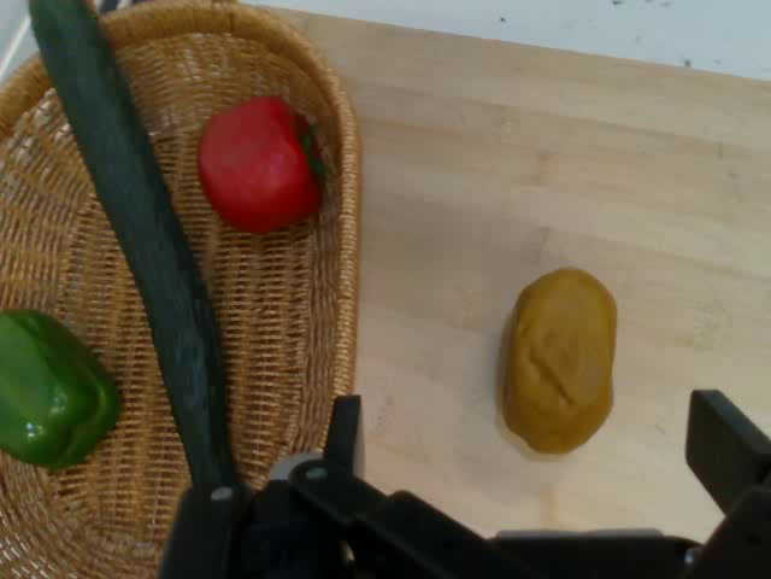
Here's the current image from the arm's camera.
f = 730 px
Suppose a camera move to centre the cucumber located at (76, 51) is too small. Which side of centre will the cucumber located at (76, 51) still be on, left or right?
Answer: left
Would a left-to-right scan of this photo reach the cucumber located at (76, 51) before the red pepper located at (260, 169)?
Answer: yes
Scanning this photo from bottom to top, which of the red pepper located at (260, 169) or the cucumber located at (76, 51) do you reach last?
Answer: the cucumber
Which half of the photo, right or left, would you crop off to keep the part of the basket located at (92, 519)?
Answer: right
